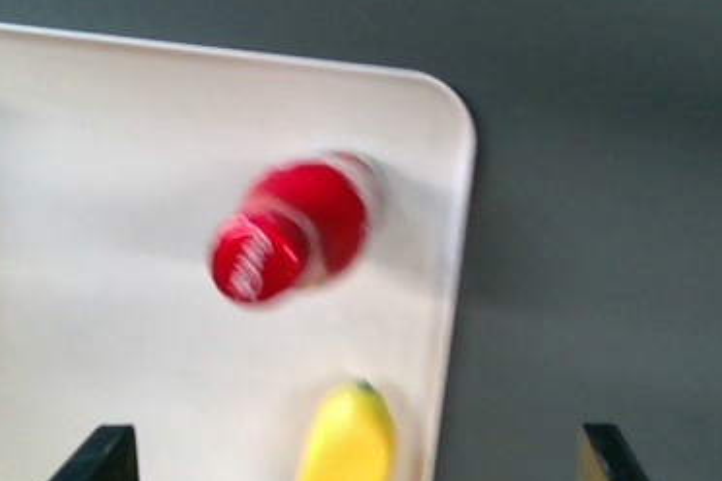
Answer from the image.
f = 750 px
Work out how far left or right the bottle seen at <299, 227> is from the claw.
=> Left 22 mm
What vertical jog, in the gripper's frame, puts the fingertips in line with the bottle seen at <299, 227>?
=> Up 27 mm
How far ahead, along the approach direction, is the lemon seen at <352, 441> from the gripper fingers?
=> 208 mm
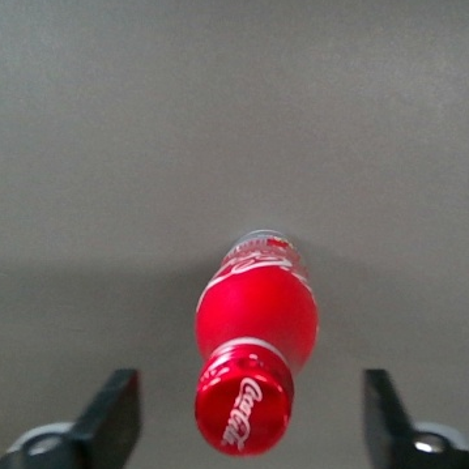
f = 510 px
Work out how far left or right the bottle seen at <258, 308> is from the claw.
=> Right 3 mm
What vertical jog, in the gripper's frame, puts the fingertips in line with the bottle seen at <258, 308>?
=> Up 14 mm
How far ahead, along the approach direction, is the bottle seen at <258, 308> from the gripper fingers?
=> 36 mm
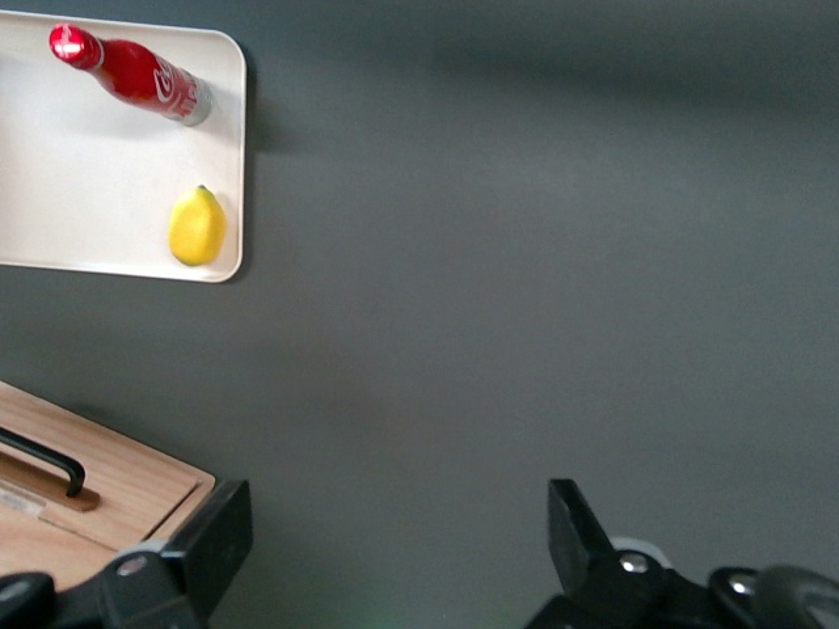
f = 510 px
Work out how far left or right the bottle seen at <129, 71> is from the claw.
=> Left 239 mm
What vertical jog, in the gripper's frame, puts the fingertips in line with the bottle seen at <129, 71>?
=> Up 222 mm
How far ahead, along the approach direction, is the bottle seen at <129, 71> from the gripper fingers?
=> 292 mm
